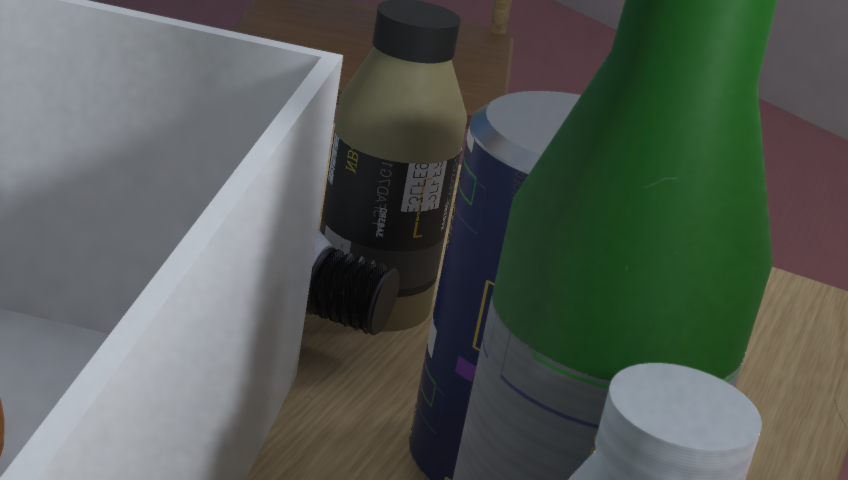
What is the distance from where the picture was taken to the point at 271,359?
44.1 cm

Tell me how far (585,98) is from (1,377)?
24.6 cm

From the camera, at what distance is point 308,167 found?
43.0cm

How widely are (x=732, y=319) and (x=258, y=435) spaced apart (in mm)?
191

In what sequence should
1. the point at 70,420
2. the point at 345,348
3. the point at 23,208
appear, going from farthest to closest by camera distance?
1. the point at 345,348
2. the point at 23,208
3. the point at 70,420

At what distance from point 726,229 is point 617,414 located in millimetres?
52

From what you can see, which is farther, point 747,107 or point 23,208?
point 23,208

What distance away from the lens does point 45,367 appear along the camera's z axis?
0.47 metres

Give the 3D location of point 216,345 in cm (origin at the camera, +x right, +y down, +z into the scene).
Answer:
(-5.2, 2.6, 35.5)

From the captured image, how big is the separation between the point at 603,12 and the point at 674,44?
394.5 cm

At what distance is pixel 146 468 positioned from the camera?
1.020 ft

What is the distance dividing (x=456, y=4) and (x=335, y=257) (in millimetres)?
3657

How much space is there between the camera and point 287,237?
42.1 cm

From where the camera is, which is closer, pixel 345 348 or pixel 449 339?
pixel 449 339

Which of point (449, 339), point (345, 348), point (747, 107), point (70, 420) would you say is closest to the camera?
point (70, 420)

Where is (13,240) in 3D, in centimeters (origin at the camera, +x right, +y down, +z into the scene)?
(-14.1, 0.0, 48.9)

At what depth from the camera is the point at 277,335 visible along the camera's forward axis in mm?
442

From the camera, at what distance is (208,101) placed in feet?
1.49

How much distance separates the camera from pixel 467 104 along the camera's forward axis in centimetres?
208.3

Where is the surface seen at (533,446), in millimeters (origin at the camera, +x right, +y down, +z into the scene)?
(25, 46, 319)

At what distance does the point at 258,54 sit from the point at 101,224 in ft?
0.28

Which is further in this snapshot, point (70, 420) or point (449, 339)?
point (449, 339)

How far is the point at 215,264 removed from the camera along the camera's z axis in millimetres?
333
